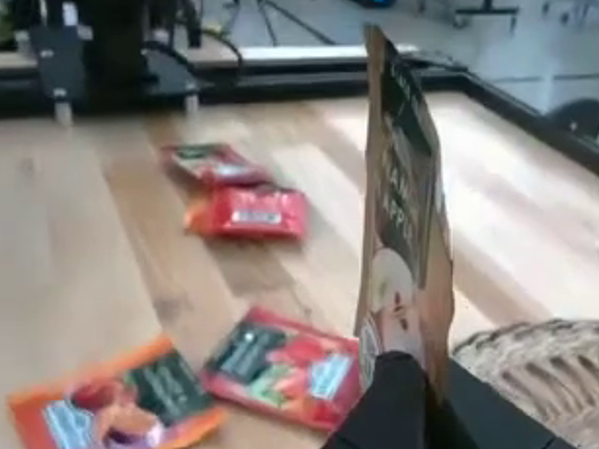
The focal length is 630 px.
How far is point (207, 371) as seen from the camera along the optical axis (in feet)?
1.005

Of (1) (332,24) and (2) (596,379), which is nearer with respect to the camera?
(2) (596,379)

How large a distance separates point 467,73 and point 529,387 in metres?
0.483

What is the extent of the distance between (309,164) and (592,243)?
225 mm

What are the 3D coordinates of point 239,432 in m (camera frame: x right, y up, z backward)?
(-0.026, -0.091, -0.276)

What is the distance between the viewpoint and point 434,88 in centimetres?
70.3

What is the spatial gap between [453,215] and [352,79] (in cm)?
26.1

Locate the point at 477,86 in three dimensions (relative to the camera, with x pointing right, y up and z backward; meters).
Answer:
(0.195, 0.150, -0.690)

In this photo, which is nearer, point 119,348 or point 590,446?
point 590,446

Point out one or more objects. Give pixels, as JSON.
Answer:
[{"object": "sachet", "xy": [402, 209]}]

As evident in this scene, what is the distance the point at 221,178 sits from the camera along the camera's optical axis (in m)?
0.466

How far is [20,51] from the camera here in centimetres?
63.5

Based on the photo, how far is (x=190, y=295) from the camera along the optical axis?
359 mm

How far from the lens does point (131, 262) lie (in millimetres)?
384

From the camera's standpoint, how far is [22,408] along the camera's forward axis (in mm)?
279

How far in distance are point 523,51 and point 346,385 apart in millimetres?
4094

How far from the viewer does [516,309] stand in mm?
366

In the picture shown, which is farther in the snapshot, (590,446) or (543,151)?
(543,151)
